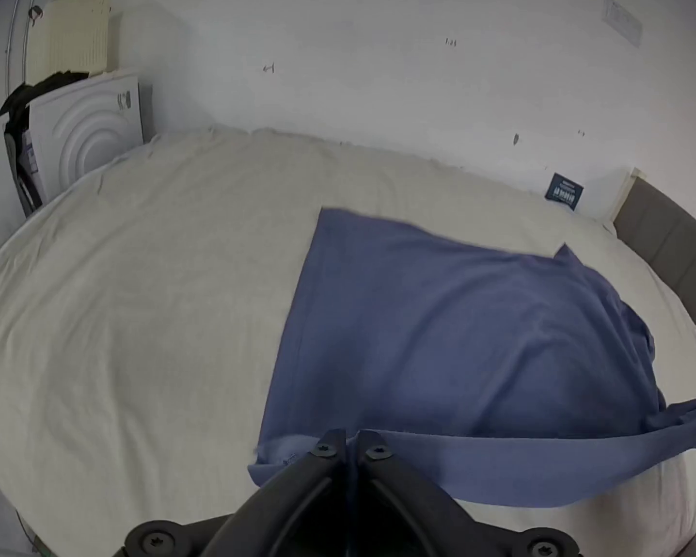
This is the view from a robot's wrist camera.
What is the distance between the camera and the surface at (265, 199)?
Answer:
46.3 centimeters
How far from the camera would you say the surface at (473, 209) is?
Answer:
57.0 centimeters
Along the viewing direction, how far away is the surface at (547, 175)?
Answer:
91.7 centimeters
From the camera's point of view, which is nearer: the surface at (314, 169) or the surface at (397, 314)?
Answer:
The surface at (397, 314)
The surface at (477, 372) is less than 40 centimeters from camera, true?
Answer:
Yep
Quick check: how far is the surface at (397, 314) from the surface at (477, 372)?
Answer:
10.8 centimeters
